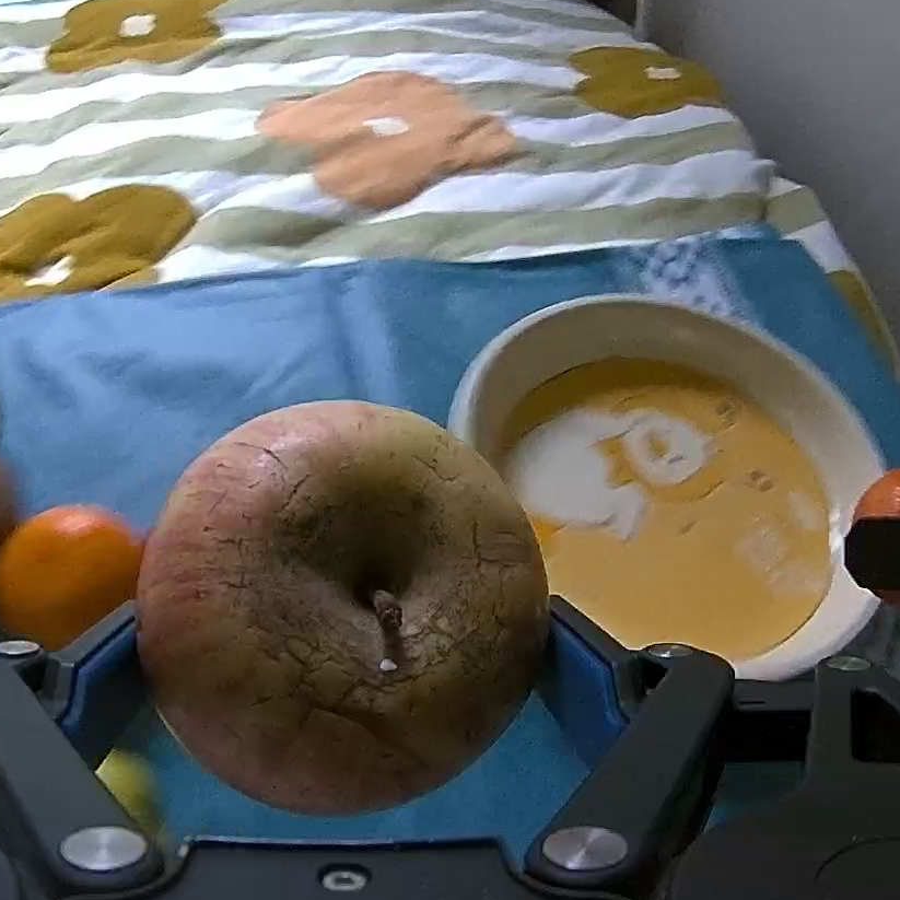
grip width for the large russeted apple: 6.4 centimetres
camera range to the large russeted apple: 11.8 centimetres
